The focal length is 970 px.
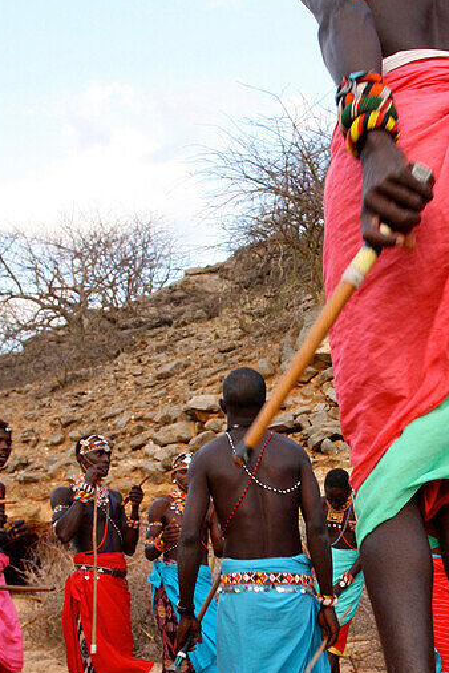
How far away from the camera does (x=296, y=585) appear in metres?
4.96

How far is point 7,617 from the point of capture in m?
6.49

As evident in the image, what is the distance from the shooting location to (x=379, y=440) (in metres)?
2.02

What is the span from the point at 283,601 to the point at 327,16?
3348mm

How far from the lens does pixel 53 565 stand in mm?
12598

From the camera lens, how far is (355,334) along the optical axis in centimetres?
211

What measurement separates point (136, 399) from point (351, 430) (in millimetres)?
17283

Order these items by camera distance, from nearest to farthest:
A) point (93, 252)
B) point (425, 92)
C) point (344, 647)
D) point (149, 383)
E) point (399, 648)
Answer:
point (399, 648)
point (425, 92)
point (344, 647)
point (149, 383)
point (93, 252)

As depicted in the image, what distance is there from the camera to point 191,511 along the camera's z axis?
5.14 meters

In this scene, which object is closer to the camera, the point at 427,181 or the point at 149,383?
the point at 427,181

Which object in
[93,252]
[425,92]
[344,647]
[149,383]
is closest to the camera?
[425,92]

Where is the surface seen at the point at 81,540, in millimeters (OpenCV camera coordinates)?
(-1020, 1473, 7094)

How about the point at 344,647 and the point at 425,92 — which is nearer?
the point at 425,92

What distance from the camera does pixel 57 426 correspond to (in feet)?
64.8

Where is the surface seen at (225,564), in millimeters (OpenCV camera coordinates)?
(6, 1189, 5052)

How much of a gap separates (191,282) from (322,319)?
23.6 m

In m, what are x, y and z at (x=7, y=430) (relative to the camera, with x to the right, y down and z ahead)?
(-1.51, 0.66, 6.96)

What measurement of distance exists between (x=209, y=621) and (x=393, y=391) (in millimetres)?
5409

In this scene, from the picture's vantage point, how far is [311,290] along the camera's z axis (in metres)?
18.1

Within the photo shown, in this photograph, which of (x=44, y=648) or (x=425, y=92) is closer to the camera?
(x=425, y=92)

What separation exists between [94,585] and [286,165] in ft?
38.5

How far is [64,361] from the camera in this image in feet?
73.8

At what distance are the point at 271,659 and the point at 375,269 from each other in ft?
10.7
